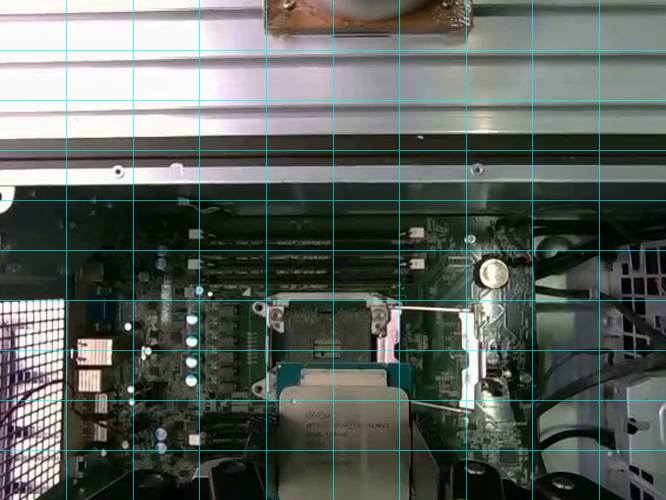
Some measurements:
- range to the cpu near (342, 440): 15.1 cm
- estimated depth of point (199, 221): 32.4 cm
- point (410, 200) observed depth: 28.0 cm
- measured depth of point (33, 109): 34.7 cm
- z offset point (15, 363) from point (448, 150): 5.8 cm
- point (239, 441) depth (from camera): 31.0 cm
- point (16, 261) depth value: 21.0 cm
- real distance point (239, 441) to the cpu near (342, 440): 18.4 cm
